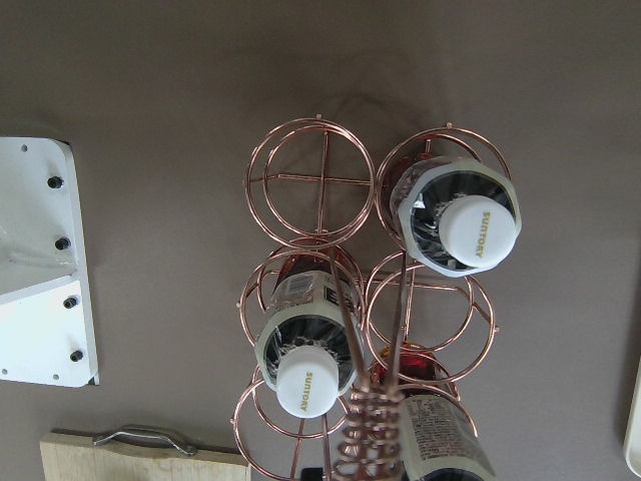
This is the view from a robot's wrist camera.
Do you think the spot at pixel (294, 84) or the spot at pixel (75, 454) is closer to the camera?
the spot at pixel (294, 84)
Estimate how far from the lens the spot at pixel (83, 163) is. [centimeters] Roughly is fine.
approx. 44 cm
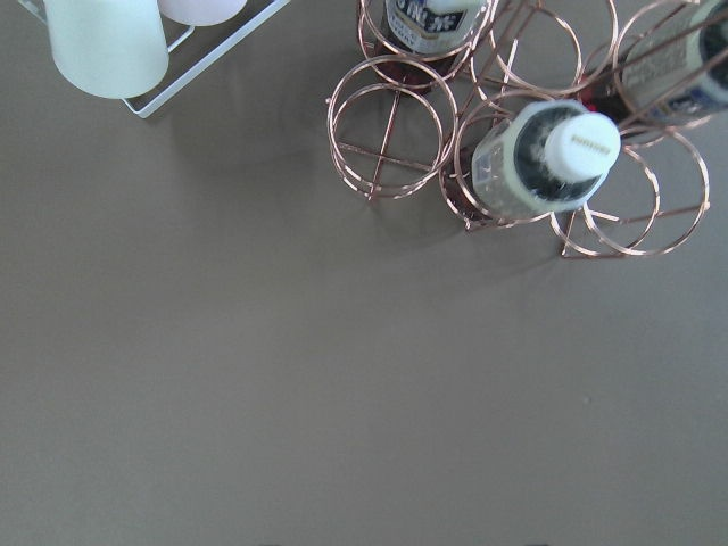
Estimate how far from the lens the spot at pixel (547, 474) is. [centimeters] Roughly is fine.
approx. 48 cm
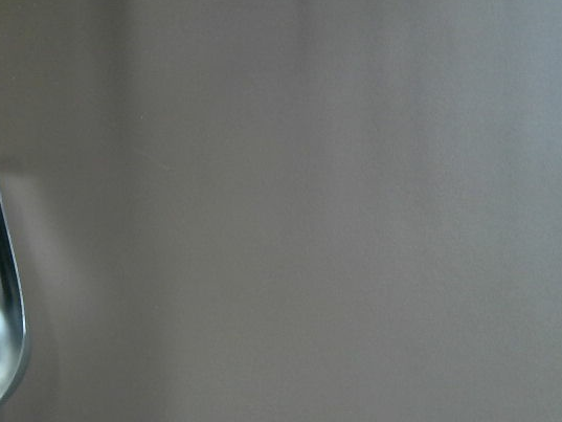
Estimate how far from the lens the spot at pixel (248, 387) is. [centimeters] Roughly is fine.
approx. 28 cm
